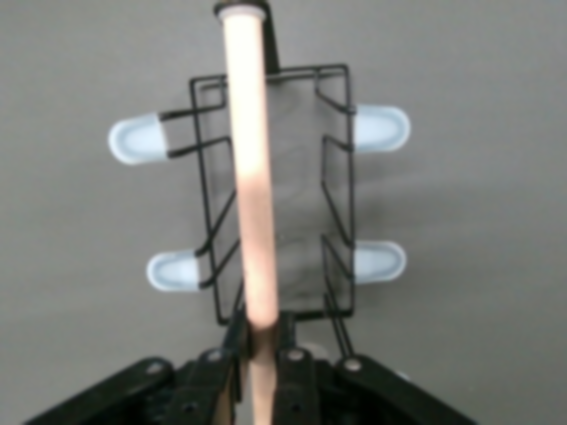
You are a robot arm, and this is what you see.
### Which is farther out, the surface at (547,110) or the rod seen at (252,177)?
the surface at (547,110)

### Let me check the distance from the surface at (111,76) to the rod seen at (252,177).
Looks like 24.2 centimeters.

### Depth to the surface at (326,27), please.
Somewhere near 28.5 centimeters.

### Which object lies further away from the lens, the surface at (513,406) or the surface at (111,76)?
That's the surface at (513,406).

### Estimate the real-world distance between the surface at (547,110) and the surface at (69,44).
Just about 41.7 centimeters.

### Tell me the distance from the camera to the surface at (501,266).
Around 32.9 centimeters.

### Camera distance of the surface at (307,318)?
The camera is 34.4 centimeters from the surface at (307,318).

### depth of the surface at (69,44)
Roughly 29.1 centimeters from the viewpoint.

